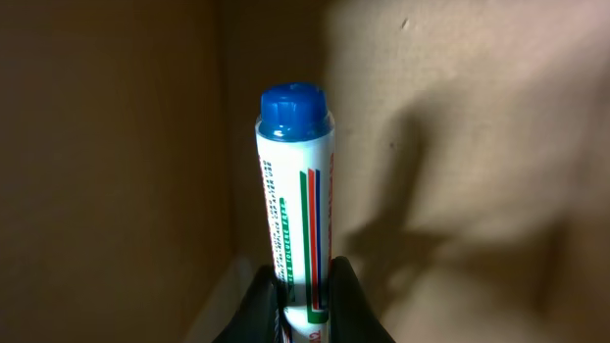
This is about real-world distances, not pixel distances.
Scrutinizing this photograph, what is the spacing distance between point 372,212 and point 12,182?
10.8 centimetres

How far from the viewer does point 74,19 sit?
6.6 cm

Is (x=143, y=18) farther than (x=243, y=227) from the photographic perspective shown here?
No

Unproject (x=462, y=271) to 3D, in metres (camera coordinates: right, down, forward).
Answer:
(0.064, 0.041, 0.129)

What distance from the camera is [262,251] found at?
14.2 cm

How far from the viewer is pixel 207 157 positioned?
119 millimetres

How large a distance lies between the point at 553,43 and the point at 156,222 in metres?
0.13

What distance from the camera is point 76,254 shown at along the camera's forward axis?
7.0cm

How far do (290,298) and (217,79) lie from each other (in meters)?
0.09

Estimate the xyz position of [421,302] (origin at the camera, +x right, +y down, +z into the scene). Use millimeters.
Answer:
(50, 57, 138)

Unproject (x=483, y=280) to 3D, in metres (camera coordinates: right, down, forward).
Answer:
(0.072, 0.044, 0.129)

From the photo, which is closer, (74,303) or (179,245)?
(74,303)

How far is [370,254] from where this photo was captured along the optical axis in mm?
134

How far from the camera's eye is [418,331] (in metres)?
0.14

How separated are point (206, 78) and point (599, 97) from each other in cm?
12.8

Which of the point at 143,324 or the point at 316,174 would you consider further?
the point at 143,324

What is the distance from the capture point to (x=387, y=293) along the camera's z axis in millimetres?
139

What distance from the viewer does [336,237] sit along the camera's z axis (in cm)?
13.4

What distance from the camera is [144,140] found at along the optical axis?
8.8 centimetres

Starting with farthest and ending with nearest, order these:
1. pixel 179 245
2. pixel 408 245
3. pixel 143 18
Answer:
pixel 408 245 → pixel 179 245 → pixel 143 18

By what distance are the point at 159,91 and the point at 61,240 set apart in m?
0.05

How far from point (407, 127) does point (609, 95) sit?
6.0cm

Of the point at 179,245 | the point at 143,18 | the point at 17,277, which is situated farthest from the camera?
the point at 179,245
